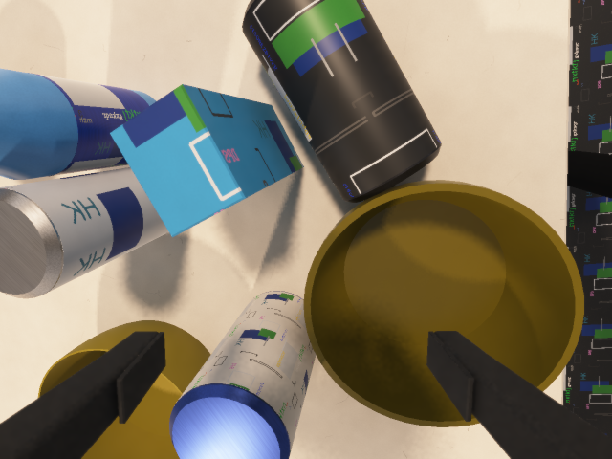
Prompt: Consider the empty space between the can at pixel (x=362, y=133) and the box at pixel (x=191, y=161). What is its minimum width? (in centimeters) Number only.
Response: 1.5

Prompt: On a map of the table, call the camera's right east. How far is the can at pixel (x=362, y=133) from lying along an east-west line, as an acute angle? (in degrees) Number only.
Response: 58

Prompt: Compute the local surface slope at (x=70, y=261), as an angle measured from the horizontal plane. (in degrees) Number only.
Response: 90

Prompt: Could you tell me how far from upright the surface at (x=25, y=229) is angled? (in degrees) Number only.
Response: 90

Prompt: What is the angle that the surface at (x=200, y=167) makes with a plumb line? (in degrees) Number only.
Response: 90

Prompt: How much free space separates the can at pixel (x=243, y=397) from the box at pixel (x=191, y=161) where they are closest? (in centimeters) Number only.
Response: 8.0

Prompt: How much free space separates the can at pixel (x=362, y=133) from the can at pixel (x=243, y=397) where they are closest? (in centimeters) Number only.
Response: 9.1

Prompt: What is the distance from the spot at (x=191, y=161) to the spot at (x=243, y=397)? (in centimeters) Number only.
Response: 11.6

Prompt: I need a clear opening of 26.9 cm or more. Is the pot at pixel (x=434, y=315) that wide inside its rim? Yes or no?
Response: No

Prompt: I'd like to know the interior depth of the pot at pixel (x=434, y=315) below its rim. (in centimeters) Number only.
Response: 6.0

